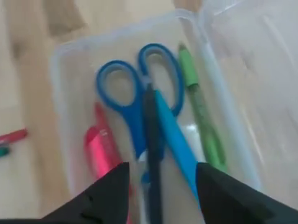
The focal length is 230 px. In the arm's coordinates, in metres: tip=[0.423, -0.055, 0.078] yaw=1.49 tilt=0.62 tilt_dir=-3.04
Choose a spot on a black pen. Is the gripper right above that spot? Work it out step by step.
Black pen: pixel (151, 145)
Spot straight below the gripper: (167, 180)
Error right in the image ~ -0.012 m
Error up in the image ~ 0.028 m
Image right, in the arm's axes = (cos(yaw), sin(yaw)) = (cos(1.49), sin(1.49)) = (0.081, 0.997)
Image up, in the arm's axes = (-sin(yaw), cos(yaw)) = (-0.997, 0.081)
Move = error right * image right + error up * image up = -0.012 * (0.081, 0.997) + 0.028 * (-0.997, 0.081) = (-0.029, -0.010) m
Target = tip + move = (0.423, -0.055) + (-0.029, -0.010) = (0.394, -0.065) m
Distance to move = sqrt((-0.029)**2 + (-0.010)**2) = 0.031 m
Lined up (within 0.02 m)? 0.031 >= 0.02, so no
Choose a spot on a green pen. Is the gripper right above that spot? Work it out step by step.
Green pen: pixel (201, 108)
Spot straight below the gripper: (167, 180)
Error right in the image ~ 0.031 m
Error up in the image ~ 0.061 m
Image right, in the arm's axes = (cos(yaw), sin(yaw)) = (cos(1.49), sin(1.49)) = (0.081, 0.997)
Image up, in the arm's axes = (-sin(yaw), cos(yaw)) = (-0.997, 0.081)
Move = error right * image right + error up * image up = 0.031 * (0.081, 0.997) + 0.061 * (-0.997, 0.081) = (-0.058, 0.036) m
Target = tip + move = (0.423, -0.055) + (-0.058, 0.036) = (0.365, -0.019) m
Distance to move = sqrt((-0.058)**2 + 0.036**2) = 0.068 m
Lined up (within 0.02 m)? 0.068 >= 0.02, so no
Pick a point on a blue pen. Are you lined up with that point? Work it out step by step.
Blue pen: pixel (173, 145)
Spot straight below the gripper: (167, 180)
Error right in the image ~ 0.006 m
Error up in the image ~ 0.027 m
Image right, in the arm's axes = (cos(yaw), sin(yaw)) = (cos(1.49), sin(1.49)) = (0.081, 0.997)
Image up, in the arm's axes = (-sin(yaw), cos(yaw)) = (-0.997, 0.081)
Move = error right * image right + error up * image up = 0.006 * (0.081, 0.997) + 0.027 * (-0.997, 0.081) = (-0.026, 0.008) m
Target = tip + move = (0.423, -0.055) + (-0.026, 0.008) = (0.397, -0.047) m
Distance to move = sqrt((-0.026)**2 + 0.008**2) = 0.027 m
Lined up (within 0.02 m)? 0.027 >= 0.02, so no
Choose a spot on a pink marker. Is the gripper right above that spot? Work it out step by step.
Pink marker: pixel (101, 147)
Spot straight below the gripper: (167, 180)
Error right in the image ~ -0.054 m
Error up in the image ~ 0.027 m
Image right, in the arm's axes = (cos(yaw), sin(yaw)) = (cos(1.49), sin(1.49)) = (0.081, 0.997)
Image up, in the arm's axes = (-sin(yaw), cos(yaw)) = (-0.997, 0.081)
Move = error right * image right + error up * image up = -0.054 * (0.081, 0.997) + 0.027 * (-0.997, 0.081) = (-0.031, -0.052) m
Target = tip + move = (0.423, -0.055) + (-0.031, -0.052) = (0.392, -0.107) m
Distance to move = sqrt((-0.031)**2 + (-0.052)**2) = 0.061 m
Lined up (within 0.02 m)? 0.061 >= 0.02, so no
